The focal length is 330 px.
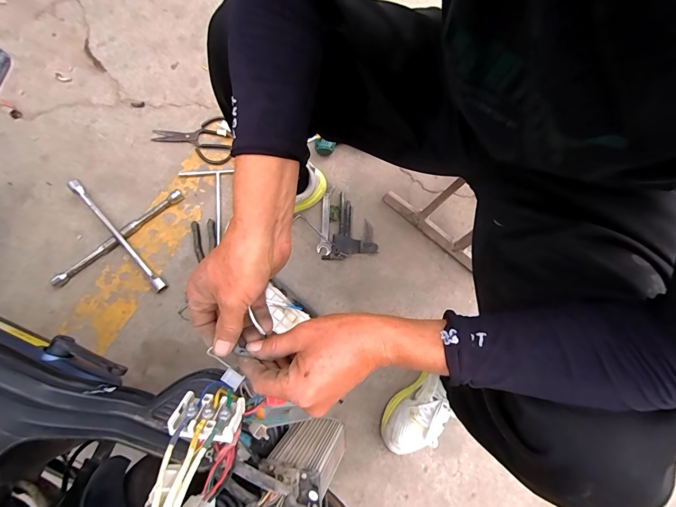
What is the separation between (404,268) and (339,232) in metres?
0.179

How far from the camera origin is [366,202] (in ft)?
2.756

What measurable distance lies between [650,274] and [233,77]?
44.3 centimetres

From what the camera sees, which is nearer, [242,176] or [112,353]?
[242,176]

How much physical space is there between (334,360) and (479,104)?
28.1cm

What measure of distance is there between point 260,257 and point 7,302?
0.812 m

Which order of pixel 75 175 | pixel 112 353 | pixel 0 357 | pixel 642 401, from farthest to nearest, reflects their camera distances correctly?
1. pixel 75 175
2. pixel 112 353
3. pixel 0 357
4. pixel 642 401

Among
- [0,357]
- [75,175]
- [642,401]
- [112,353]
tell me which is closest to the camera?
[642,401]

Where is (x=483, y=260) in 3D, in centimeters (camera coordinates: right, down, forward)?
(20.3, 1.0, 46.6)

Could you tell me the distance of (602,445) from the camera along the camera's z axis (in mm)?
252

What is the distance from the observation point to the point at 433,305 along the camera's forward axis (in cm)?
78.8

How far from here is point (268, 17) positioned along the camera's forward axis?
0.878 ft

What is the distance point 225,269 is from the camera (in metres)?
0.281

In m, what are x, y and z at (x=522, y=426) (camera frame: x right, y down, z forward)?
(0.162, 0.153, 0.295)

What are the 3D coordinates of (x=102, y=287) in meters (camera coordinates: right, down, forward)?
(-0.542, 0.079, 0.760)

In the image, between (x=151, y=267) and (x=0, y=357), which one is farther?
(x=151, y=267)

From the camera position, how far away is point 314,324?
297mm

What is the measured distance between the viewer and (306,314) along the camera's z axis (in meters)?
0.753

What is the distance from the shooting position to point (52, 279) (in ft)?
2.428

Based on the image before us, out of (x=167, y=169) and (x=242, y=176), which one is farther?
(x=167, y=169)

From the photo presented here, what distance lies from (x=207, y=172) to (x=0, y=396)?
591mm

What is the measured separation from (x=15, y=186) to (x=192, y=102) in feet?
1.542

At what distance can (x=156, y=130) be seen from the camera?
2.815 feet
